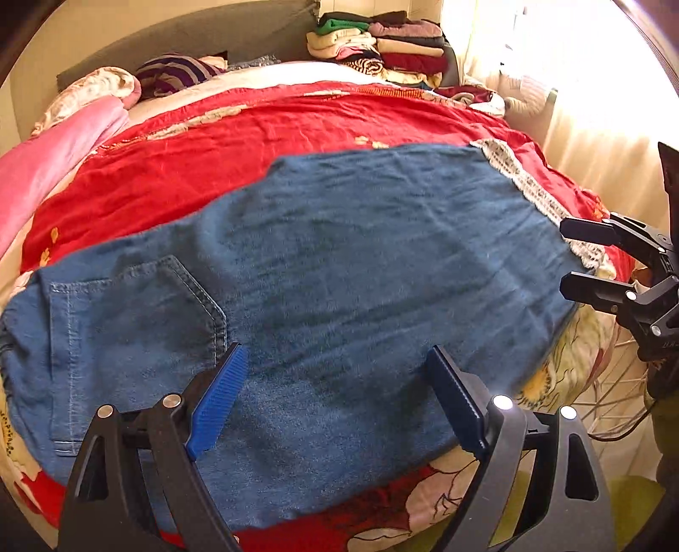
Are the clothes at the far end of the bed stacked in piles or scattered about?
Stacked in piles
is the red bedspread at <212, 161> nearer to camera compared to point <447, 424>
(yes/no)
No.
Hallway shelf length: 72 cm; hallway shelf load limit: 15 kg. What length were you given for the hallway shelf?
72 cm
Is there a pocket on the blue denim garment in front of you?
Yes, the denim garment has a pocket.
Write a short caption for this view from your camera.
Robot grippers over a garment on a bed
